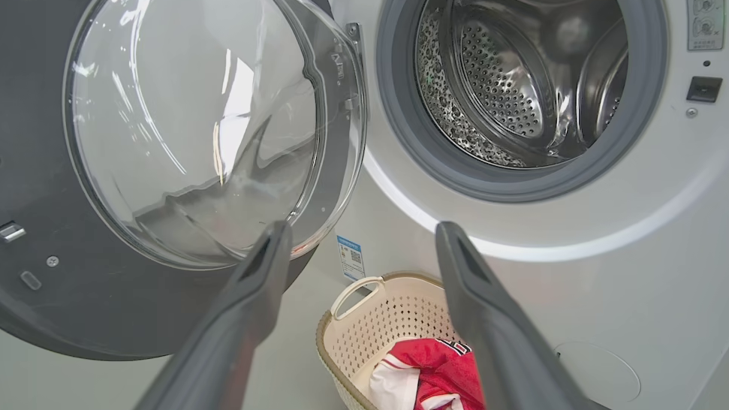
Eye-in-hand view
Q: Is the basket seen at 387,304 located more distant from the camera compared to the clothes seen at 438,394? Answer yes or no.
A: yes
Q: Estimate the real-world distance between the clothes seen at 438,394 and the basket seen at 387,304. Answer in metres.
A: Roughly 0.175 metres.
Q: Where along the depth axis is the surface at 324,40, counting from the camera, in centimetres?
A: The depth is 43.7 centimetres.
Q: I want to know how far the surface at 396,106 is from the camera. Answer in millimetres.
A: Roughly 544 millimetres from the viewpoint.
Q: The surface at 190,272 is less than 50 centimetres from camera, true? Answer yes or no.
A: yes
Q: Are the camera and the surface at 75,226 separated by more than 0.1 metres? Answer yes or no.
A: yes
